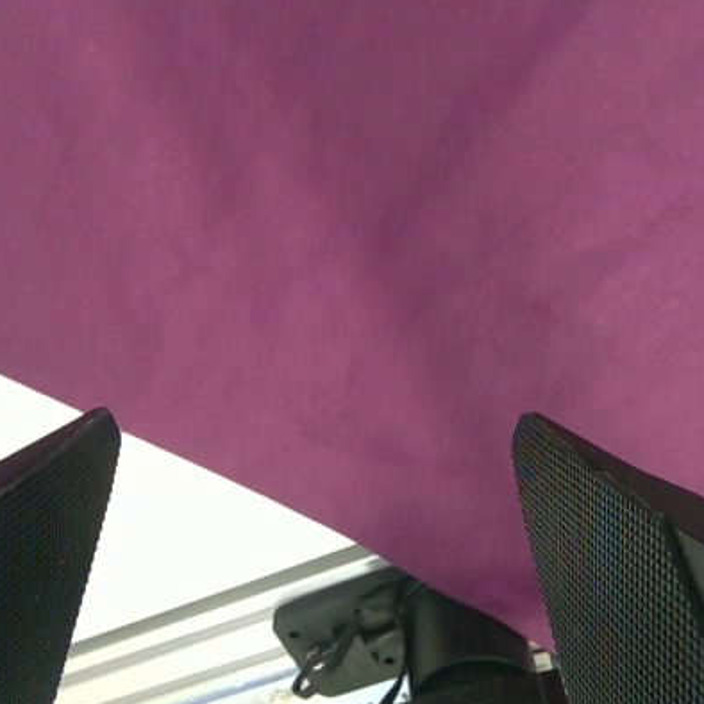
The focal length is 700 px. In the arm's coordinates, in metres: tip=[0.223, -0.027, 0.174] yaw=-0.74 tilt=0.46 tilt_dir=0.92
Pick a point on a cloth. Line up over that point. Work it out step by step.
Cloth: at (326, 188)
Spot straight below the gripper: (336, 222)
Gap right in the picture ~ -0.004 m
Gap up in the picture ~ 0.015 m
Picture right, in the arm's axes = (cos(yaw), sin(yaw)) = (cos(-0.74), sin(-0.74)) = (0.738, -0.674)
Picture up, in the arm's axes = (-sin(yaw), cos(yaw)) = (0.674, 0.738)
Move = gap right * picture right + gap up * picture up = -0.004 * (0.738, -0.674) + 0.015 * (0.674, 0.738) = (0.007, 0.014) m
Goal = tip + move = (0.223, -0.027) + (0.007, 0.014) = (0.230, -0.013) m
Distance to move = sqrt(0.007**2 + 0.014**2) = 0.016 m
Already lined up (within 0.02 m)? 0.016 < 0.02, so yes
